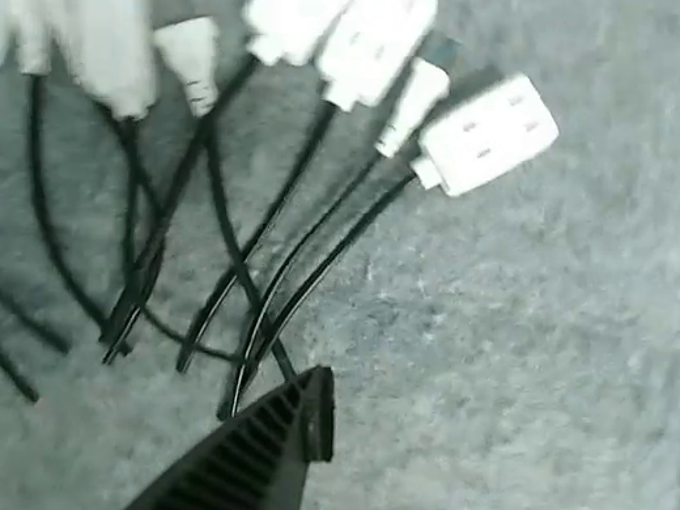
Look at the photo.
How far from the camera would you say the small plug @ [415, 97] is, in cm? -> From the lens, the small plug @ [415, 97] is about 23.5 cm away.
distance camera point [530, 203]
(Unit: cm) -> Point [530, 203] has a depth from the camera of 24.4 cm.
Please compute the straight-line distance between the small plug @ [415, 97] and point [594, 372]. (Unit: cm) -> The estimated distance from point [594, 372] to the small plug @ [415, 97] is 13.4 cm.
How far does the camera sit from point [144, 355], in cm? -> Looking through the camera, point [144, 355] is about 25.2 cm away.
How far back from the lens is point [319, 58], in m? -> The z-distance from the camera to point [319, 58] is 0.252 m.
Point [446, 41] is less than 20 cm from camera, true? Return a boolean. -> False
